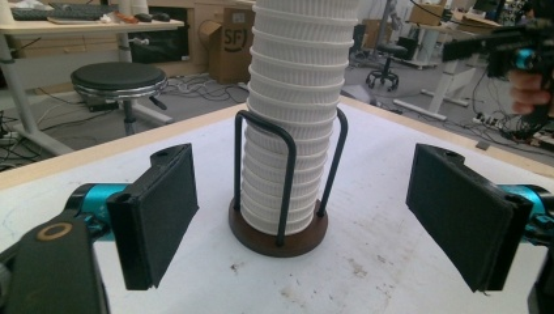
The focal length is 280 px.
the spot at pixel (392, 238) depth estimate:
30.8 cm
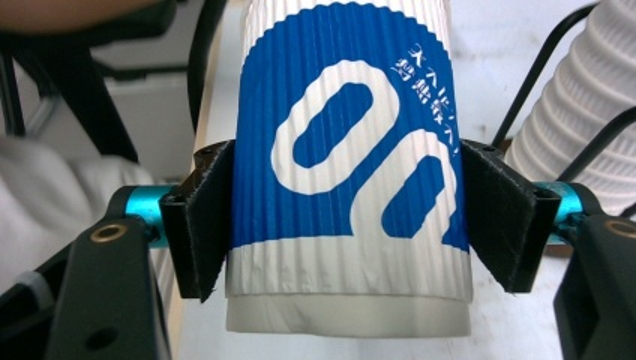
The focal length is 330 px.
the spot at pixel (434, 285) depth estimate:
6.8 cm
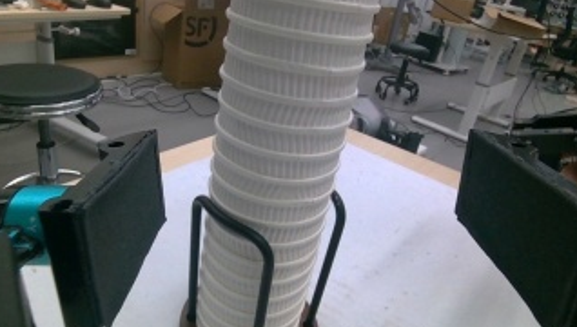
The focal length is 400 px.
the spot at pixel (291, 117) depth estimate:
19.7 cm
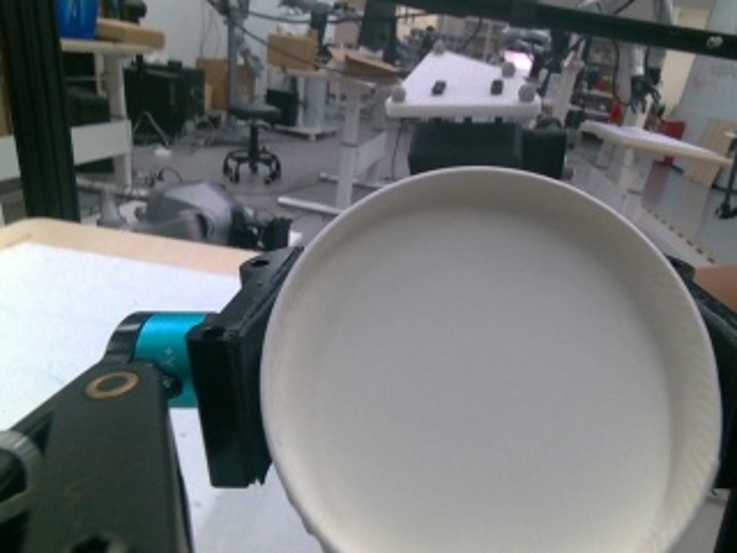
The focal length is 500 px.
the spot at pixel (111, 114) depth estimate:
259.8 cm
